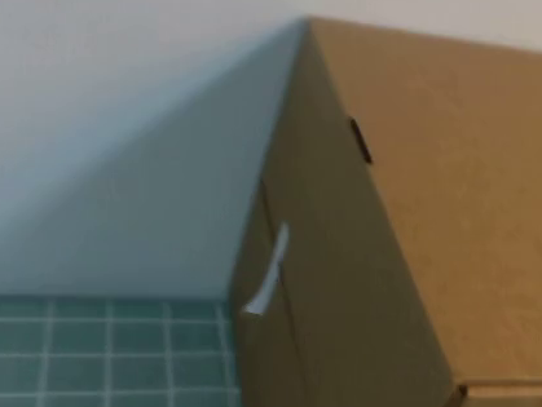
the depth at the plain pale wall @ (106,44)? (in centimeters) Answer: 55.5 cm
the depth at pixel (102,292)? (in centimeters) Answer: 70.2 cm
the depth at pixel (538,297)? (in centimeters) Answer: 35.4 cm
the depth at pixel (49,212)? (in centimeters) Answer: 63.7 cm
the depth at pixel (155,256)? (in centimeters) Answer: 68.2 cm
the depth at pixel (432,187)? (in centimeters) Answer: 41.4 cm
